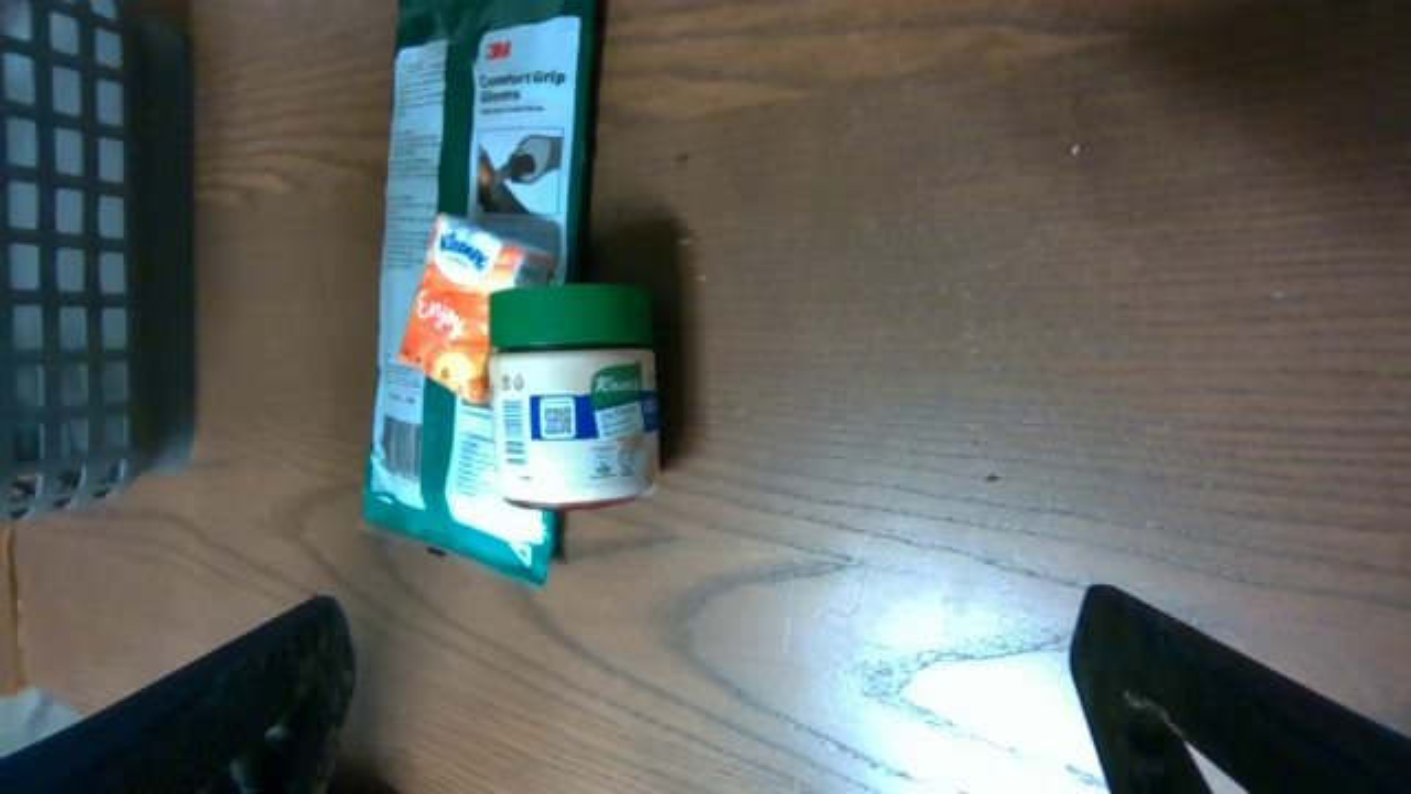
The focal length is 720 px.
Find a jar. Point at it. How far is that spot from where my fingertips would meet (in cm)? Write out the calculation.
Where the fingertips would meet: pixel (697, 656), depth ≈ 9.5 cm
Jar: pixel (569, 331), depth ≈ 26.3 cm
Forward = object depth - fingertip depth = 26.3 - 9.5 = 16.8 cm
Right of the fingertips ≈ -4.7 cm
Down from the fingertips ≈ -5.7 cm
Total distance = sqrt(forward^2 + right^2 + down^2) = sqrt(16.8^2 + (-4.7)^2 + (-5.7)^2) = 18.4 cm
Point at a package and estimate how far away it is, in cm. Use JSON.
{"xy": [497, 56], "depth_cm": 33.4}
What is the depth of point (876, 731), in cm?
27.3
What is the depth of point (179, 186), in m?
0.50
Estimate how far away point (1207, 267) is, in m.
0.21
